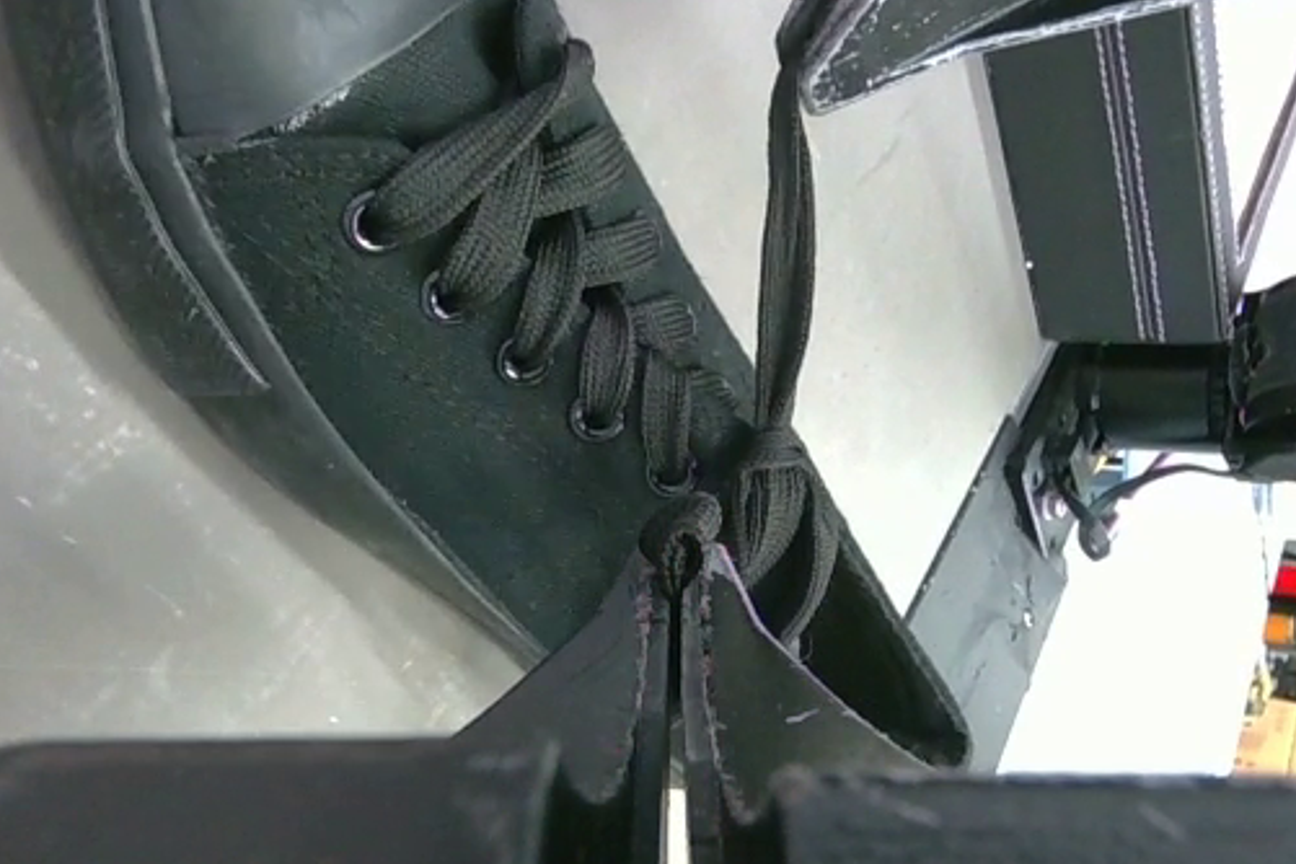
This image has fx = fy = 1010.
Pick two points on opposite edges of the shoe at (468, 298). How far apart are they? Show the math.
Actual size ≈ 8.0 cm
Opposite edges: (268, 474), (628, 159)
Size in pixels = √((628 - 268)² + (474 - 159)²) = 478 px
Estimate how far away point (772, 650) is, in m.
0.10
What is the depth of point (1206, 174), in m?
0.40
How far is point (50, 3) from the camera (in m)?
0.14
